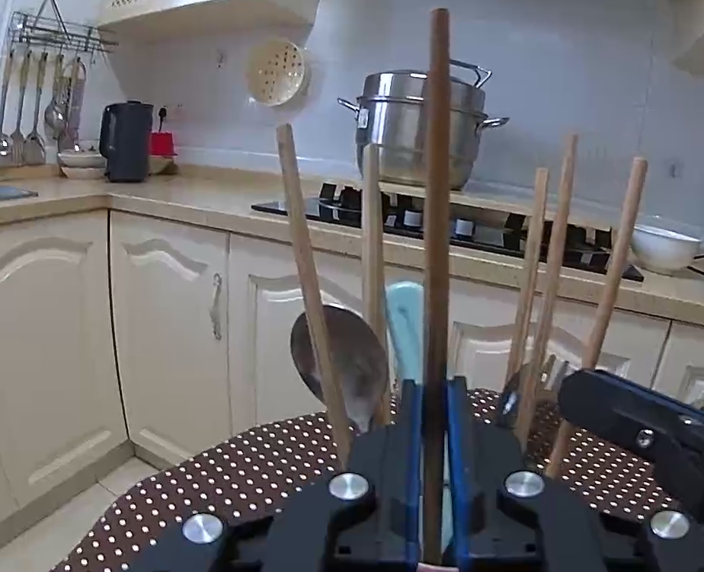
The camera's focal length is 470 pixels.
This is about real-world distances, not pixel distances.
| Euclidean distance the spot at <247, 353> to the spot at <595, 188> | 96 centimetres. |
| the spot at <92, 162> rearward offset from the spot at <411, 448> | 119 centimetres. |
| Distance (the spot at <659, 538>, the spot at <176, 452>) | 129 centimetres. |
